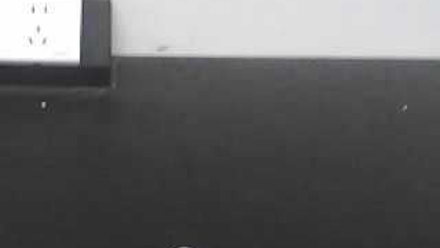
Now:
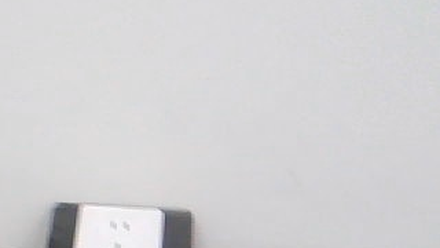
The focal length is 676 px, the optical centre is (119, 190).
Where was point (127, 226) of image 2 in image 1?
[46, 10]
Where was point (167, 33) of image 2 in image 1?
out of view
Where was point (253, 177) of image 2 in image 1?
out of view
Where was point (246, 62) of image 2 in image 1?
out of view
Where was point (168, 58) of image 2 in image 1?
out of view
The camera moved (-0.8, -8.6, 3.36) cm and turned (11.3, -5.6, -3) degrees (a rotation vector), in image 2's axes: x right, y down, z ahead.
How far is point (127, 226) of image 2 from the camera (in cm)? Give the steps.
Match in image 1: (46, 10)
Lens distortion: small
With the camera's turn undone = (46, 10) rotated by (-11.3, 5.6, 3) degrees = (120, 146)
Disparity in y = 146 - 226 = -80 px
Pixels from centre = 146 - 190 = -44 px
Depth = (focal length · move down - pixels from centre · move ahead) / disparity = (676 · (-8.6) - (-44) · 3.36) / (-80) = (-5813.6 - (-147.84)) / (-80) = -5665.76 / (-80) = 70.8 cm
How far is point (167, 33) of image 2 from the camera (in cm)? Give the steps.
Match in image 1: out of view, so can't triangulate
Depth by eye ≈ 65.3 cm
